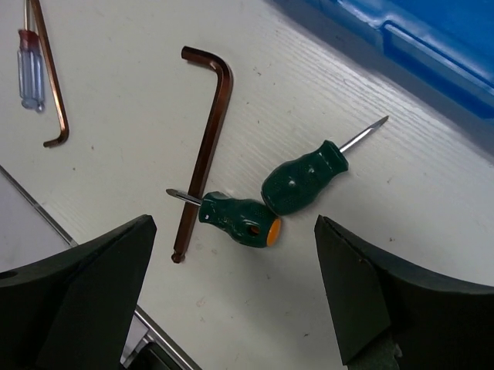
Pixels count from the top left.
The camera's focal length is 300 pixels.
Prompt: To get the bright blue three-compartment plastic tray located at (440, 38) over to the screwdriver located at (292, 186), would it have to go right or left in the image?
Response: left

Prompt: To reach where the hex key located at (199, 57) sits, must the bright blue three-compartment plastic tray located at (440, 38) move closer to the camera or farther from the camera?
Response: farther

Prompt: To get to the bright blue three-compartment plastic tray located at (440, 38), does the screwdriver located at (292, 186) need to travel up or down in the frame?
Response: up

Prompt: In the frame, is the hex key located at (199, 57) left or right of the gripper jaws?
Response: left

Prompt: To put the hex key located at (199, 57) at the screwdriver located at (292, 186), which way in the frame must it move? Answer with up or down.
Response: down

Prompt: Would a 20 millimeters advance of the gripper leave its fingertips short of the spot where they're even with the screwdriver located at (292, 186)?
Response: yep

